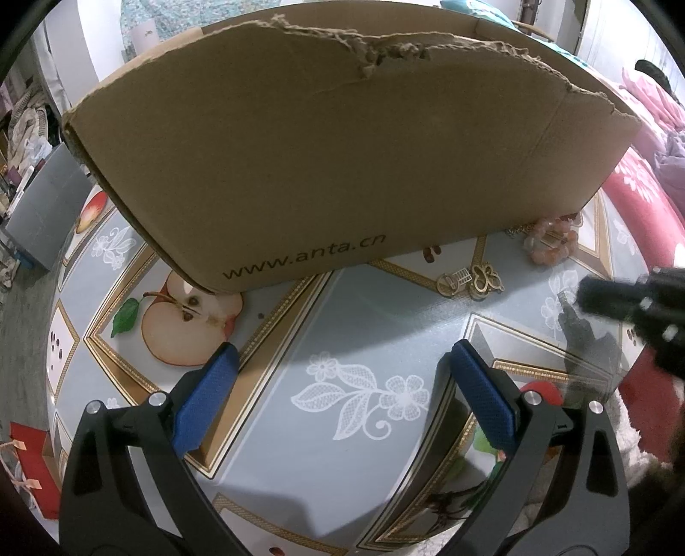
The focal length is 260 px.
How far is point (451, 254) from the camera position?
0.141m

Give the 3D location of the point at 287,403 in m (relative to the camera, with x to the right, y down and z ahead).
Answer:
(-0.025, 0.058, 0.104)

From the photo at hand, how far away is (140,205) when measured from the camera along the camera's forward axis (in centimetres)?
6.3

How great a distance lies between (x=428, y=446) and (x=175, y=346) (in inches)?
5.29

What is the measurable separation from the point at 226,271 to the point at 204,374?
1.87 inches

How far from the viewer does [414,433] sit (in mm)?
97

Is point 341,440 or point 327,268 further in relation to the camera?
point 327,268

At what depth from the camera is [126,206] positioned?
0.062 m

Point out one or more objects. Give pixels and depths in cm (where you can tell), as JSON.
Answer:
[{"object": "cardboard box", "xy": [343, 149], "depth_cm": 6.9}, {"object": "pink bead bracelet", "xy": [552, 243]}, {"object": "butterfly", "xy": [486, 278], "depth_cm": 13.2}, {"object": "fruit-print table", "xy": [376, 326], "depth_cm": 12.2}, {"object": "grey bin", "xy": [47, 214]}]

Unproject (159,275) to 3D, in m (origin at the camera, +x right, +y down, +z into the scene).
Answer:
(-0.116, 0.002, 0.137)

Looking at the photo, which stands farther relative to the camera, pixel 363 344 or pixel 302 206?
pixel 363 344

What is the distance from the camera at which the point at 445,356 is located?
4.48 inches

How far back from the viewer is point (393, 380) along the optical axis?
0.109 metres

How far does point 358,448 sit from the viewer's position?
0.309 feet

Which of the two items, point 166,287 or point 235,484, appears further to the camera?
point 166,287

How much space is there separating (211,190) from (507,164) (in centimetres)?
11.3

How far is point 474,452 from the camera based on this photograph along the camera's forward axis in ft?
0.295

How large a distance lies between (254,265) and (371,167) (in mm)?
66
